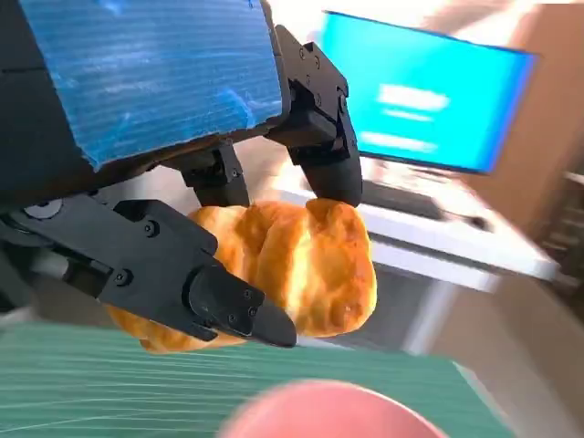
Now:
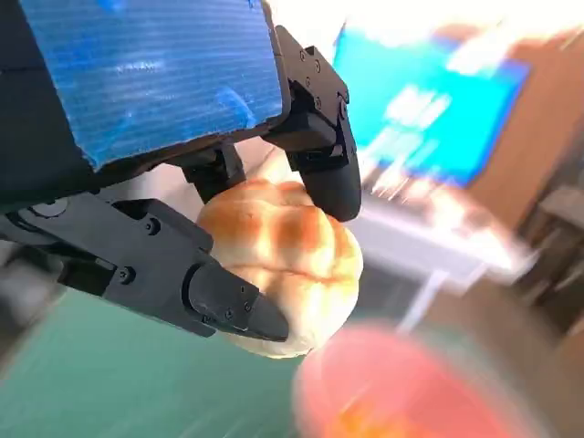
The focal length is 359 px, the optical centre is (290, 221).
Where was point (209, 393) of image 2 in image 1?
out of view
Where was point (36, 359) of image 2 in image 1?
out of view
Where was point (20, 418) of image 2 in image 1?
out of view
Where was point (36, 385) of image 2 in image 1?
out of view
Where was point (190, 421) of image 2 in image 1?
out of view
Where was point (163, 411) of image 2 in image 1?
out of view
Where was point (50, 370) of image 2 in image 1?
out of view
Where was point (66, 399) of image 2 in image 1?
out of view
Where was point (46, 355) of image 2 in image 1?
out of view
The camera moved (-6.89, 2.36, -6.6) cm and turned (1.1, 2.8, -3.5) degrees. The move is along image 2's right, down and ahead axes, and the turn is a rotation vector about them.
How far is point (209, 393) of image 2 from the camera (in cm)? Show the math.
Match in image 1: out of view, so can't triangulate
Depth ≈ 36.7 cm
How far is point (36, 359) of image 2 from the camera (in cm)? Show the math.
Match in image 1: out of view, so can't triangulate
Depth ≈ 33.2 cm
